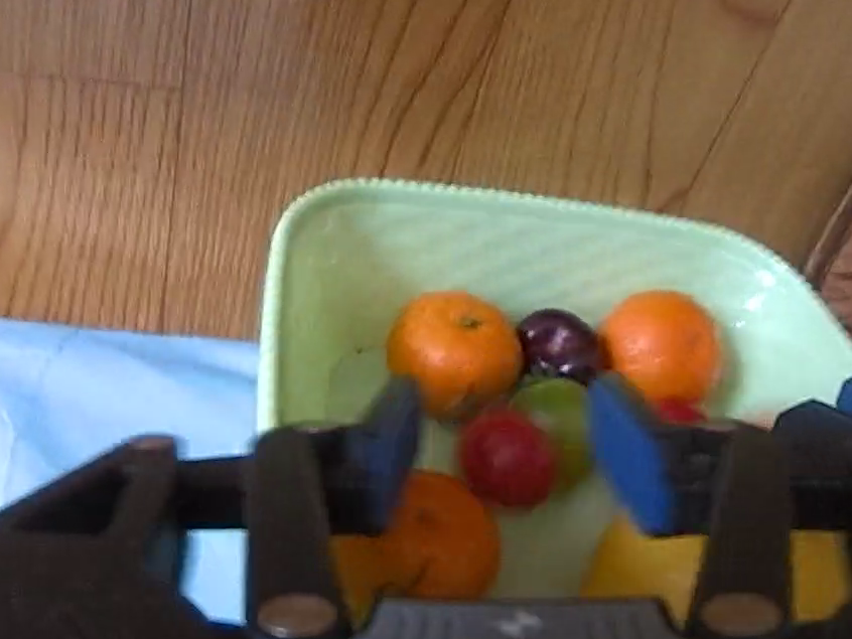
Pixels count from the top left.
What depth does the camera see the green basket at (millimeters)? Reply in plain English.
It's roughly 207 millimetres from the lens.
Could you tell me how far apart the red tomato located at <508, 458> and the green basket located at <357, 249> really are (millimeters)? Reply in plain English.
Estimated: 73 millimetres.
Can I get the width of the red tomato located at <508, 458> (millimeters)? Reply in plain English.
I'd say 23 millimetres.
